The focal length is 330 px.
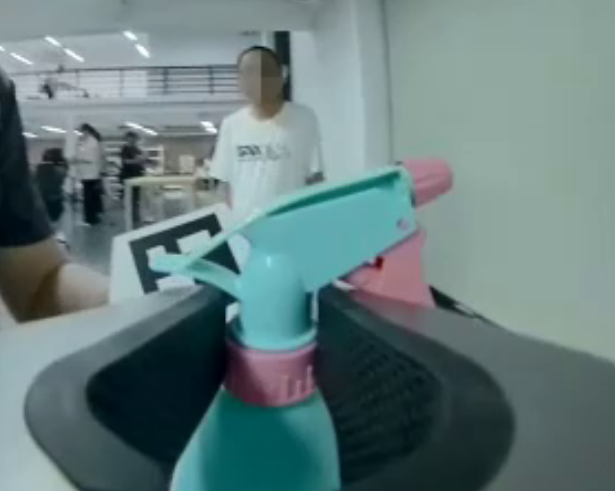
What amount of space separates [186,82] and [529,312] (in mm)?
4389

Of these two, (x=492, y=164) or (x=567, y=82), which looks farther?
(x=492, y=164)

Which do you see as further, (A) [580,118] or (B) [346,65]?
(B) [346,65]

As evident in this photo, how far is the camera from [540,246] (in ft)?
3.935

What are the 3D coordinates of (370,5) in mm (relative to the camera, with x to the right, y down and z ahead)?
(507, -1666, 1954)

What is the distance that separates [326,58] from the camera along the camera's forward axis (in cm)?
273.6

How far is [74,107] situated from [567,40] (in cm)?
518.6

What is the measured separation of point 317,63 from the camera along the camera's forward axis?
3056mm

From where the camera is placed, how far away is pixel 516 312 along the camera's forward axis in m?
1.375

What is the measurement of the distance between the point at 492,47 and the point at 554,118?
1.452 feet

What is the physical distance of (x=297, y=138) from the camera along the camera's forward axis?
1405 millimetres

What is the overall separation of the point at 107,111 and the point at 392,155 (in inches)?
152.97

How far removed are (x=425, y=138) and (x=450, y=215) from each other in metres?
0.475

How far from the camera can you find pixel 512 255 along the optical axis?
53.69 inches

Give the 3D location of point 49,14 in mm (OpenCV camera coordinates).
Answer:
(-2640, -2135, 2200)

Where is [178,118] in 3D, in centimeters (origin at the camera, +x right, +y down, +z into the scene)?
(-178.4, -166.7, 410.7)

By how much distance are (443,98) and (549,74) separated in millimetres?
693

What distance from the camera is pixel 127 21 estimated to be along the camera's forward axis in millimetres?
2458

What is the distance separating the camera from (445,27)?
141.7cm

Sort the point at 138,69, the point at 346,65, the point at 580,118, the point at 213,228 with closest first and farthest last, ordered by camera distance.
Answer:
1. the point at 213,228
2. the point at 580,118
3. the point at 346,65
4. the point at 138,69

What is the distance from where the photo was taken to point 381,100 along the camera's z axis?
7.068 ft

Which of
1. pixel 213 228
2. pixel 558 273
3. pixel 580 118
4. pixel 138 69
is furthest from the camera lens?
pixel 138 69

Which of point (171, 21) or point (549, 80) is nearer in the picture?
point (549, 80)
